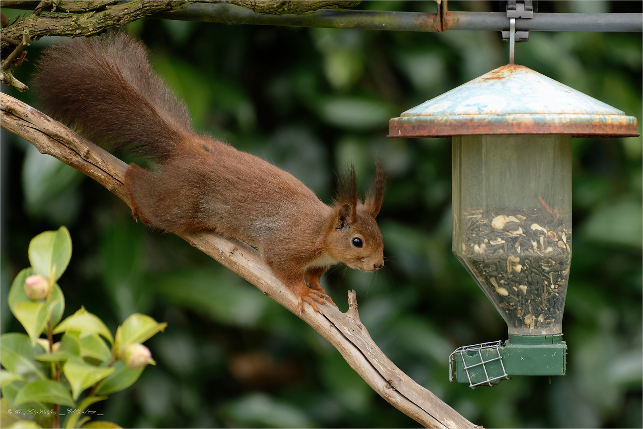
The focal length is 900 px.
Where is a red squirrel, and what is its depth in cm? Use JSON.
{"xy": [206, 169], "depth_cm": 88.0}
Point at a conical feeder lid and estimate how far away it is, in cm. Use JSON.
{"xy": [514, 109], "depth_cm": 66.2}
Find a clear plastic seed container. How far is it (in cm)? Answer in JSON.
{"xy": [516, 223], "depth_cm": 75.8}
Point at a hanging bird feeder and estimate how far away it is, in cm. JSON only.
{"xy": [514, 206], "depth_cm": 76.1}
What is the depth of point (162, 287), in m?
1.078
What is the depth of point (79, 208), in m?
1.127
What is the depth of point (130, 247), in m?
1.069
